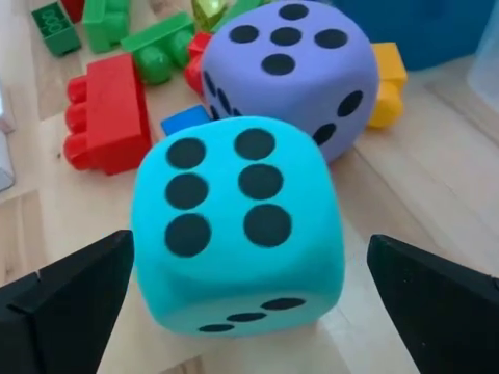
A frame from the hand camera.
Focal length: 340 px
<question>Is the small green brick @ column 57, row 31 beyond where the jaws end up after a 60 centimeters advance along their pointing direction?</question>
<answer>no</answer>
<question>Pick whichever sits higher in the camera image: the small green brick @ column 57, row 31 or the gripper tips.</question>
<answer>In the camera image, the small green brick @ column 57, row 31 appears higher than the gripper tips.</answer>
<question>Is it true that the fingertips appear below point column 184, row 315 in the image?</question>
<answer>No.</answer>
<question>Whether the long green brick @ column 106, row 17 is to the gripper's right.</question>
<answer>no</answer>
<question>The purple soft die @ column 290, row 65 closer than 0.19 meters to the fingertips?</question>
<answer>yes</answer>
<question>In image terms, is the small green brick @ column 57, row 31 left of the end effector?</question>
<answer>yes</answer>
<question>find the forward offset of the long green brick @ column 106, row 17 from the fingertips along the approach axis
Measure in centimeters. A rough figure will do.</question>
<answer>26 centimeters more.</answer>
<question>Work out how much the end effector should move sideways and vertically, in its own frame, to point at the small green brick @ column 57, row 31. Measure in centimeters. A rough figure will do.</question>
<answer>Go 17 centimeters left and 8 centimeters up.</answer>
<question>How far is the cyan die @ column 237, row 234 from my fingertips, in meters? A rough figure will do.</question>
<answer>0.01 meters.</answer>
